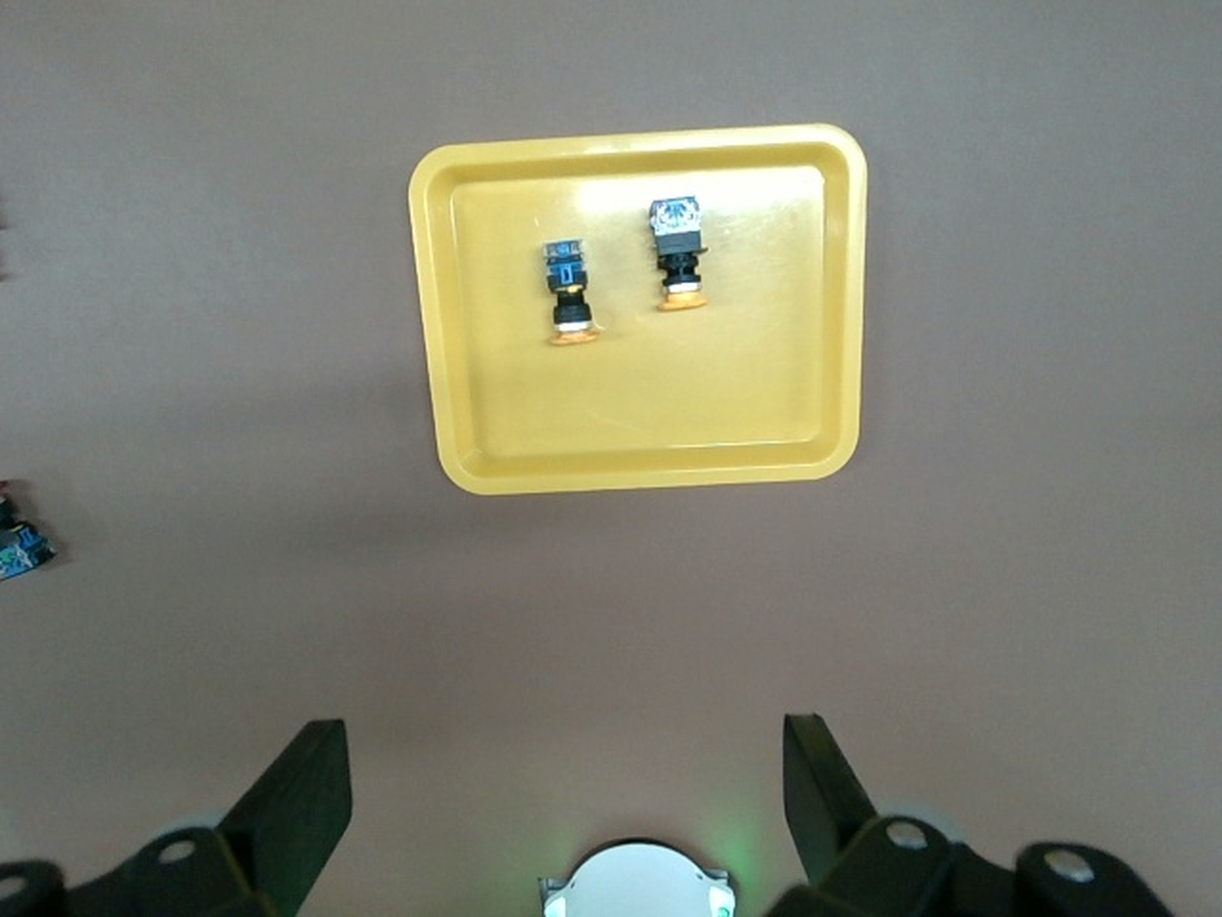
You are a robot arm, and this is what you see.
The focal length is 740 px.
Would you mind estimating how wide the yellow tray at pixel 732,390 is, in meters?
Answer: It measures about 0.331 m.
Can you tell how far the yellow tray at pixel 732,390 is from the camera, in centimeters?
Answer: 59.7 cm.
